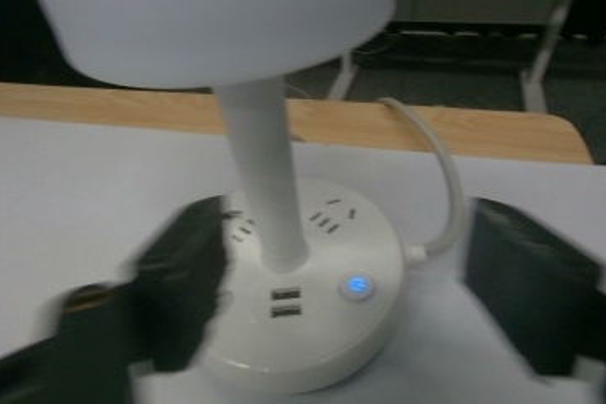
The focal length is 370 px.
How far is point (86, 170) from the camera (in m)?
0.30
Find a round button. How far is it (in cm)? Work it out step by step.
Pixel: (357, 287)
Edges: (340, 287), (374, 287)
Apparent size = 374 - 340 = 34 px
True size: about 1.5 cm
Distance = focal length * true size / apparent size = 370 * 1.5 / 34 = 16.3 cm
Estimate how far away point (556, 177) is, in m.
0.25
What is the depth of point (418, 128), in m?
0.30
